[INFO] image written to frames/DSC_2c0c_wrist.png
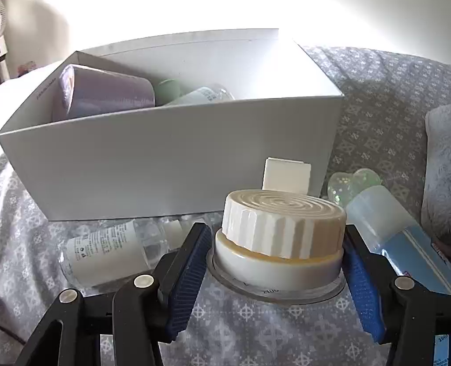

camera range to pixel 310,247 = 9.1 cm
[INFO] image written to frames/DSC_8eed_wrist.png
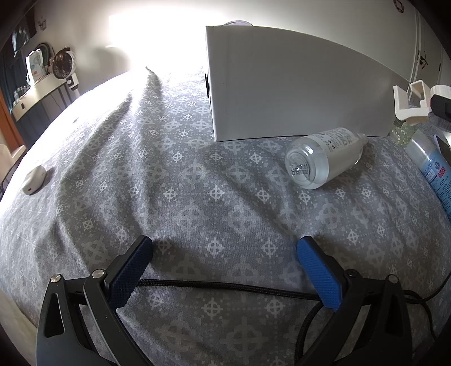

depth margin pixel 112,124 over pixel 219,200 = 7.3 cm
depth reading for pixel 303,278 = 8.5 cm
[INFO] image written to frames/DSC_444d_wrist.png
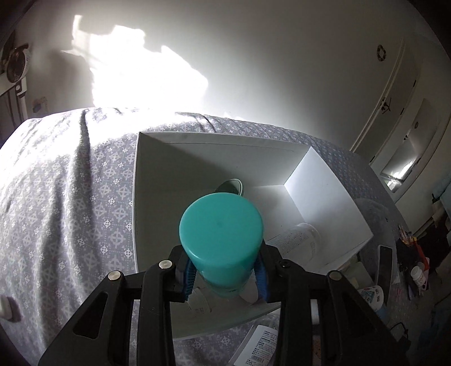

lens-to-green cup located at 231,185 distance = 25.2 cm
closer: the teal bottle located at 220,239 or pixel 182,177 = the teal bottle located at 220,239
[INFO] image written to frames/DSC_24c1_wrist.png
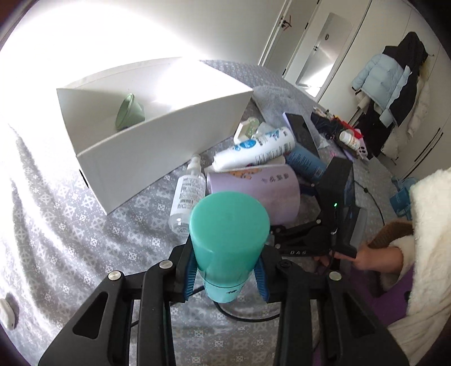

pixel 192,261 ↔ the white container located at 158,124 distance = 16.1 cm
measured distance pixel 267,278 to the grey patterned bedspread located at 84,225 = 25.4 cm
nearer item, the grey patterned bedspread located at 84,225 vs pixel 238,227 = pixel 238,227
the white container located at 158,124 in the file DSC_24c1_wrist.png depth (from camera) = 18.4 cm
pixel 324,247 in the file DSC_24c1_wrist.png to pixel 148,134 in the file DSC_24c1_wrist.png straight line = 26.5 cm
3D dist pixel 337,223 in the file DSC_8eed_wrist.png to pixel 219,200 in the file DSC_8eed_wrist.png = 9.0 cm
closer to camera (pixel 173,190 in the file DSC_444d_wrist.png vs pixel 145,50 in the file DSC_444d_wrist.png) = pixel 173,190 in the file DSC_444d_wrist.png
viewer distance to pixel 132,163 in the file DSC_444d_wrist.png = 25.4 cm
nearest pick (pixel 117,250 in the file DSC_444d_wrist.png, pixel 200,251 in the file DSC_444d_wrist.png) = pixel 200,251 in the file DSC_444d_wrist.png
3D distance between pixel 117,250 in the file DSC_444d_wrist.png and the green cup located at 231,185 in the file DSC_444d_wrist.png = 17.8 cm
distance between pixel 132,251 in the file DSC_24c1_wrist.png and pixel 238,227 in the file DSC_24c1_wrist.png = 19.4 cm
